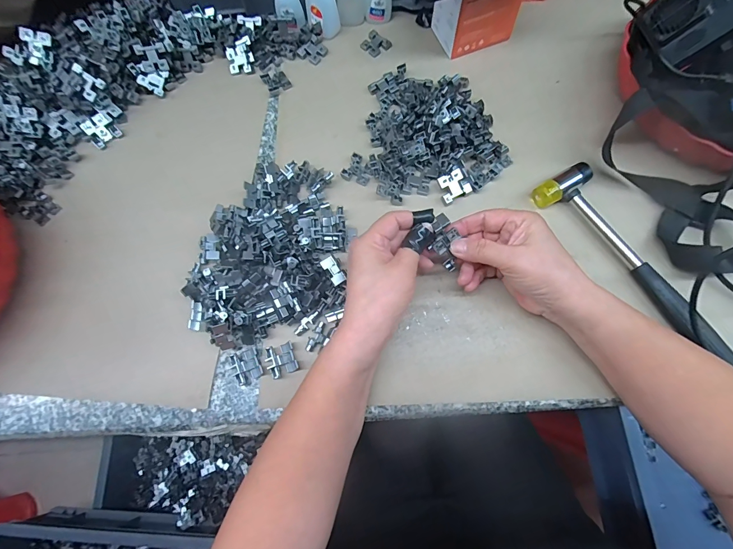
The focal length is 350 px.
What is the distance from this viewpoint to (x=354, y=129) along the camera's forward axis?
1.345ft

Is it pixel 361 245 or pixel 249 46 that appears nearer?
pixel 361 245

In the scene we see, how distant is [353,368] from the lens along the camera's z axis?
0.885ft

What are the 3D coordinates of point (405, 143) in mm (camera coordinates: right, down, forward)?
(44, -148, 392)

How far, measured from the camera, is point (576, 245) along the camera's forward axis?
1.185 feet

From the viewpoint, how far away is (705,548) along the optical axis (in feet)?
1.207

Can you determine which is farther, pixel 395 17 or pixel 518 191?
pixel 395 17

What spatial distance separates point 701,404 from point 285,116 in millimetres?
482

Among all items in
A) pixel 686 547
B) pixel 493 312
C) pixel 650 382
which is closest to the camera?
pixel 650 382

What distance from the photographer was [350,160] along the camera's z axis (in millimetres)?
398

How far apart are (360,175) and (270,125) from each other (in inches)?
5.32

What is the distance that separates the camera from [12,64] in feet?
1.418

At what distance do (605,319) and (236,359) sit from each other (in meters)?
0.317

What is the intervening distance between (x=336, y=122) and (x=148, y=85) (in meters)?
0.239

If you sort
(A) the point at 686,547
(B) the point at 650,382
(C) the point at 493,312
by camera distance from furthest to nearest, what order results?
(A) the point at 686,547, (C) the point at 493,312, (B) the point at 650,382

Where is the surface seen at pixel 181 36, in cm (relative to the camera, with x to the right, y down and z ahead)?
(-23.2, -29.9, 43.4)

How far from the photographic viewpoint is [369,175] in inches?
15.40

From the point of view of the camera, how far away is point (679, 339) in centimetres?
27.2

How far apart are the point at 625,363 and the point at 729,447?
8.3 cm

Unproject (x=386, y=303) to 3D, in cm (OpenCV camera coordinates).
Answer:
(1.6, 2.3, 27.0)

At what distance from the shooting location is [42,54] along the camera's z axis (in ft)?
1.323

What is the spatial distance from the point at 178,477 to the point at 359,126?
82.7cm

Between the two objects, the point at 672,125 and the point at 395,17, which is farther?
the point at 395,17
